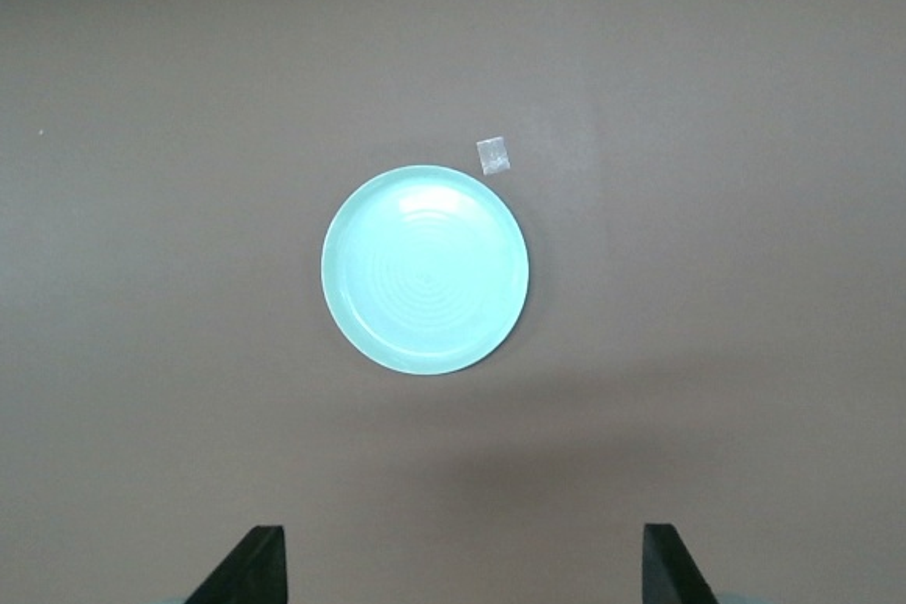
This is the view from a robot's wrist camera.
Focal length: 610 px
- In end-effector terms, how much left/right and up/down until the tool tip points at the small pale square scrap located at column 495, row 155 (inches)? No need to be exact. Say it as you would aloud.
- Zero inches right, seven inches up.
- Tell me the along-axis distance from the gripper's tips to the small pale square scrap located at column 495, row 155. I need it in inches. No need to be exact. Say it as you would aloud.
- Fifteen inches.
